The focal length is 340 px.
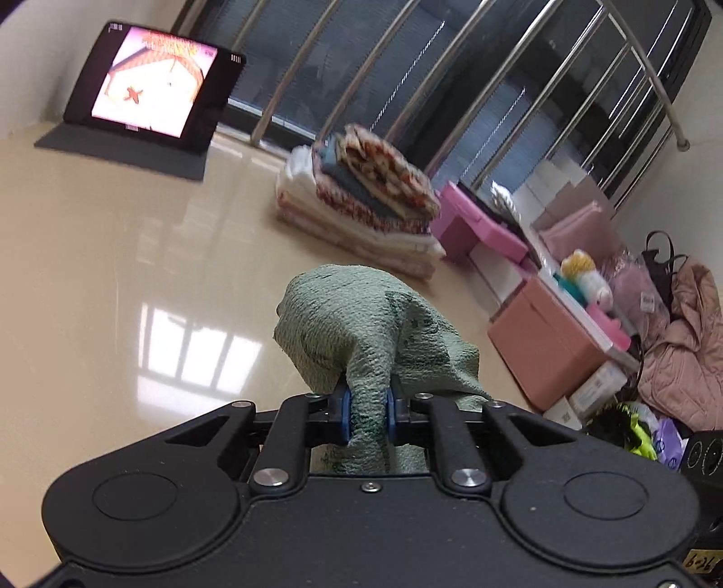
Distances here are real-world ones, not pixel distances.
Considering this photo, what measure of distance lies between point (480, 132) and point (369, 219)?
1.667 ft

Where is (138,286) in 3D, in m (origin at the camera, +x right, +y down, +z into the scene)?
(-0.192, -0.009, 0.231)

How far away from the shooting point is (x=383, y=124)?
71.6 centimetres

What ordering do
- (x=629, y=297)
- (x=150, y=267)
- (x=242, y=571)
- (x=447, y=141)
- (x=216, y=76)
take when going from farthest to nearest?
(x=447, y=141) → (x=629, y=297) → (x=216, y=76) → (x=150, y=267) → (x=242, y=571)

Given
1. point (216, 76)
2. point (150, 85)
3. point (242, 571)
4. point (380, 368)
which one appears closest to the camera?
point (242, 571)

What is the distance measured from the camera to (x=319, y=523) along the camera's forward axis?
0.158ft

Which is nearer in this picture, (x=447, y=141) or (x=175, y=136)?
(x=175, y=136)

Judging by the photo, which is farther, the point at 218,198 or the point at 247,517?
the point at 218,198

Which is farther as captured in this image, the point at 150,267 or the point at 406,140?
the point at 406,140

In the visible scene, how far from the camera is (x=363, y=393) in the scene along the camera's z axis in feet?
0.358

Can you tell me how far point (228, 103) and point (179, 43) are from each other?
0.794ft

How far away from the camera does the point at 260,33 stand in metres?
0.509

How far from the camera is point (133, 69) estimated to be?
0.341m

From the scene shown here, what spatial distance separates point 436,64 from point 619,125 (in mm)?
652

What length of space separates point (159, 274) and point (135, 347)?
0.277ft

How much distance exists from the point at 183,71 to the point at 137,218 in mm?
302

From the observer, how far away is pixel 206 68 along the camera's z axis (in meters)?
0.407

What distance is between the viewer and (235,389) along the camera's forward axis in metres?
0.223

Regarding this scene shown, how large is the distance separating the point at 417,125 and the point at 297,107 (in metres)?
0.288

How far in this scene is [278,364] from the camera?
26.3 centimetres

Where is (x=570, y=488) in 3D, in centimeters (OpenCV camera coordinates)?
(3.8, 3.6, 4.9)

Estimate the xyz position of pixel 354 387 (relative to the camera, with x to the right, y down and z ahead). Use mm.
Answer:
(-5, 30, 110)

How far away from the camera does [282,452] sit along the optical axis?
68 millimetres
